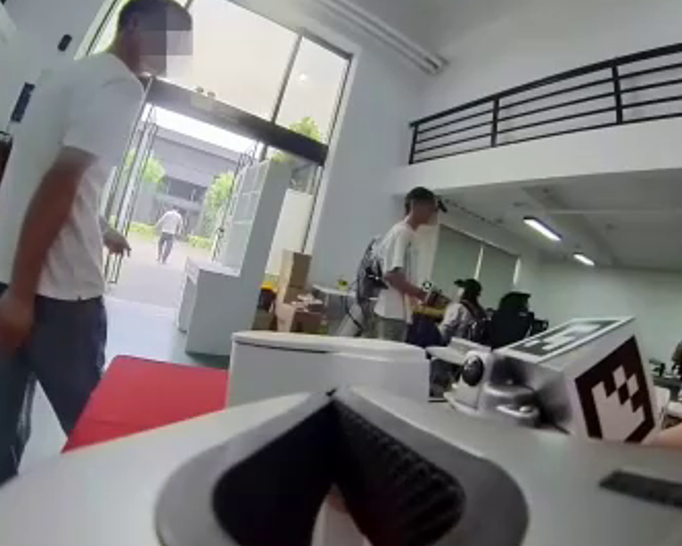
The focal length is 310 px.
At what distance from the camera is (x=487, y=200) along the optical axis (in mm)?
4044

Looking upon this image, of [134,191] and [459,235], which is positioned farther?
[459,235]

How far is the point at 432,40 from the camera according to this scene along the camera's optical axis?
155.39 inches

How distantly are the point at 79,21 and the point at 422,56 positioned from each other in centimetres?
441.2

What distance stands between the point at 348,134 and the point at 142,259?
2971mm

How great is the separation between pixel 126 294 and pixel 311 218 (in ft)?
7.856

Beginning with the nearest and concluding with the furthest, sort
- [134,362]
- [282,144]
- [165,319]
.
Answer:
[134,362], [165,319], [282,144]

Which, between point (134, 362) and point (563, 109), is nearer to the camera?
point (134, 362)

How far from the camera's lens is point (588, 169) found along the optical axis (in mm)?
2214

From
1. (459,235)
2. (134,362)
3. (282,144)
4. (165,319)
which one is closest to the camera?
(134,362)

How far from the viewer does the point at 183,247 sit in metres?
3.383

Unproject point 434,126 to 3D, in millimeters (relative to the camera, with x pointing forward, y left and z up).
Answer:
(3959, -1330, 2024)

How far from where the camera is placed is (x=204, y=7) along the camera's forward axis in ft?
9.181

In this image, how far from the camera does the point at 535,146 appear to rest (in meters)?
2.663

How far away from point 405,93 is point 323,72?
1.292m

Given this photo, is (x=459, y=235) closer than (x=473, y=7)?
No

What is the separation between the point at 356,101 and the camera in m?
3.757

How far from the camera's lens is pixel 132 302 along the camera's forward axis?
294.3 centimetres

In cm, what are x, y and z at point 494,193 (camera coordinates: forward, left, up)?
(374.2, -199.6, 99.2)

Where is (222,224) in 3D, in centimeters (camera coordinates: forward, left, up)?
(357.5, 143.9, 57.8)

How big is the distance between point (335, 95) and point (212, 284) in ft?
10.144

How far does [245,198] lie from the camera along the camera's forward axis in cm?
273.4

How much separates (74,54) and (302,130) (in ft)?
8.946
